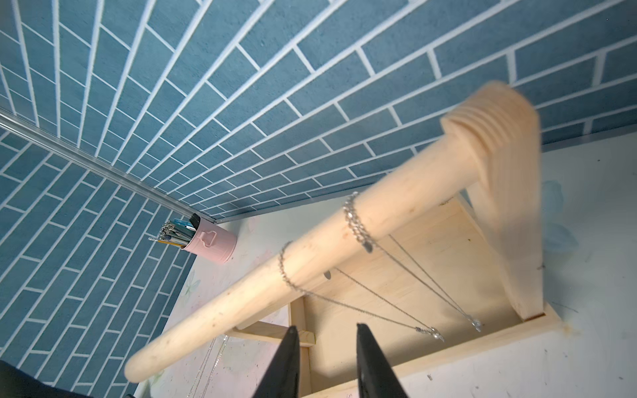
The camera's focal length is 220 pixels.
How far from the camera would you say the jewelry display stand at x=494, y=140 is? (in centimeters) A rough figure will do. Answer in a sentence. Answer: The jewelry display stand at x=494, y=140 sits 7 centimeters from the camera.
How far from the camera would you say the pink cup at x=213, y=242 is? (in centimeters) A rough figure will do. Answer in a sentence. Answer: The pink cup at x=213, y=242 sits 62 centimeters from the camera.
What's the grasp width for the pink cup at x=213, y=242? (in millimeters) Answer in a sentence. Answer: The span of the pink cup at x=213, y=242 from edge to edge is 113 millimeters.
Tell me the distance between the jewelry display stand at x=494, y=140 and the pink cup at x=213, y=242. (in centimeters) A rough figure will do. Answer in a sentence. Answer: The distance from the jewelry display stand at x=494, y=140 to the pink cup at x=213, y=242 is 67 centimeters.
